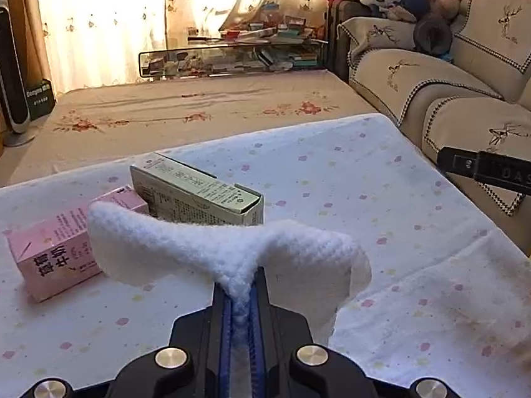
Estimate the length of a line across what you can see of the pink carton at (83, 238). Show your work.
Physical size ≈ 5.9 cm
Endpoints: (69, 208), (99, 272)
Size in pixels = √((99 - 69)² + (272 - 208)²) = 71 px
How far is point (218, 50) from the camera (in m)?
2.45
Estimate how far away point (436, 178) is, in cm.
41.3
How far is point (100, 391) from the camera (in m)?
0.07
